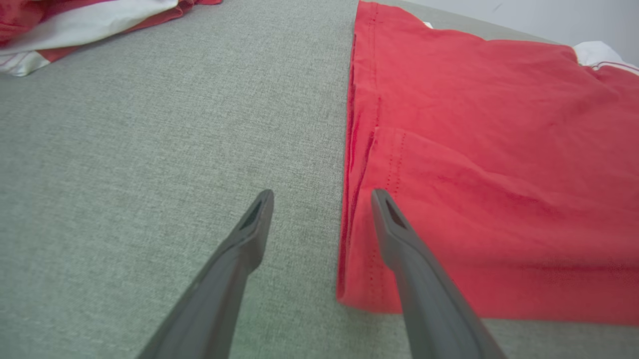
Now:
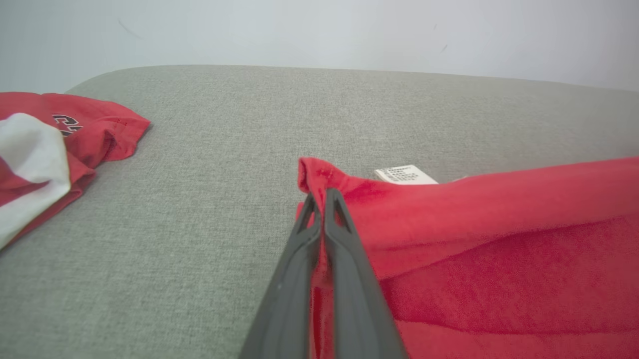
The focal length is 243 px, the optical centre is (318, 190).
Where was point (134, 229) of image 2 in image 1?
[222, 38]
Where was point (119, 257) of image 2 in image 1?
[211, 49]
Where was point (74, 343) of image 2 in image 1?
[176, 84]
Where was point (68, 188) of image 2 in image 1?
[175, 4]
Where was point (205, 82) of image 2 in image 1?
out of view
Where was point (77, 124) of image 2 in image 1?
out of view
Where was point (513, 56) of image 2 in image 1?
[563, 27]
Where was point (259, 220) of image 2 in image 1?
[316, 50]
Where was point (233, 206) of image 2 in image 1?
[297, 40]
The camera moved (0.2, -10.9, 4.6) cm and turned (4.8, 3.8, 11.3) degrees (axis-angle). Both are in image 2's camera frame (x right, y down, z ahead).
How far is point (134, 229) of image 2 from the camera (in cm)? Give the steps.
In image 1: (222, 38)
Lens distortion: small
With the camera's turn undone = (222, 38) rotated by (-4.8, -3.8, -11.3) degrees = (182, 83)
Parallax in y = 83 − 229 = -146 px
Pixels from centre = 83 − 190 = -107 px
Depth = (focal length × move down − pixels from centre × move ahead) ÷ parallax = (243 × (-10.9) − (-107) × 4.6) ÷ (-146) = (-2648.7 − (-492.2)) ÷ (-146) = -2156.5 ÷ (-146) = 14.8 cm
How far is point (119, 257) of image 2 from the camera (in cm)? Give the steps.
In image 1: (211, 49)
Lens distortion: small
With the camera's turn undone = (211, 49) rotated by (-4.8, -3.8, -11.3) degrees = (172, 95)
Parallax in y = 95 − 257 = -162 px
Pixels from centre = 95 − 190 = -95 px
Depth = (focal length × move down − pixels from centre × move ahead) ÷ parallax = (243 × (-10.9) − (-95) × 4.6) ÷ (-162) = (-2648.7 − (-437)) ÷ (-162) = -2211.7 ÷ (-162) = 13.7 cm
